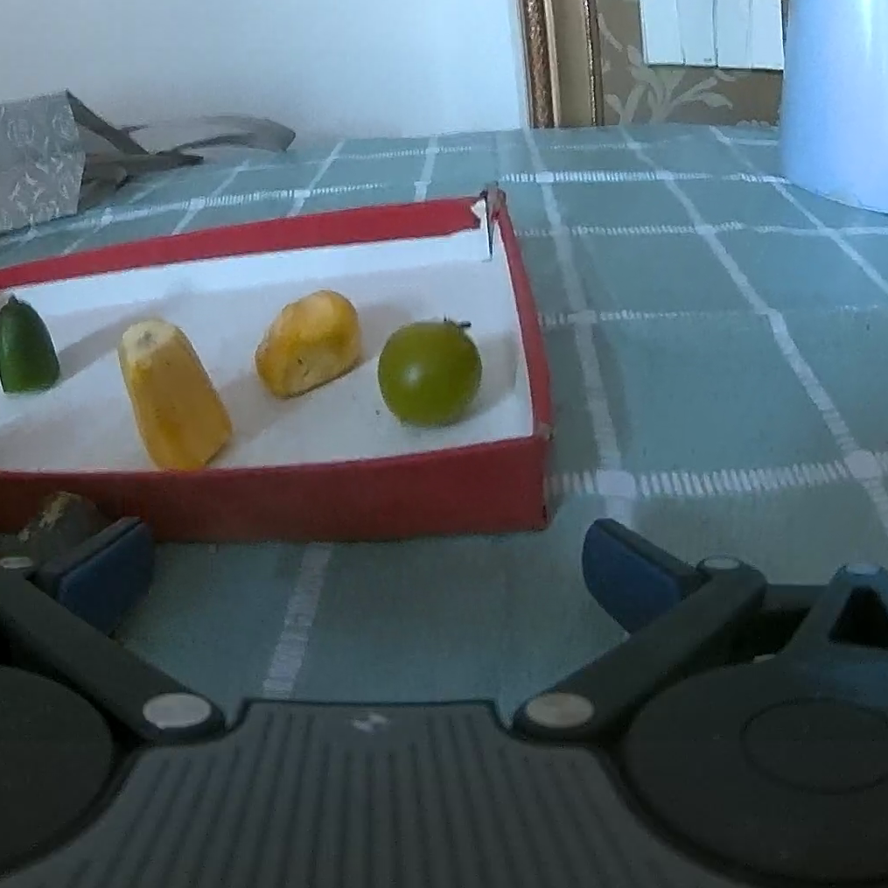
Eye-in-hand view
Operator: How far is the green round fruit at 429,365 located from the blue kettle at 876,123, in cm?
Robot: 39.1 centimetres
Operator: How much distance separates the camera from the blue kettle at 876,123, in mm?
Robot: 328 millimetres
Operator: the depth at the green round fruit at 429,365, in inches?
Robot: 8.2 inches
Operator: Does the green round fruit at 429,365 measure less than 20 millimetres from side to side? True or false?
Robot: false
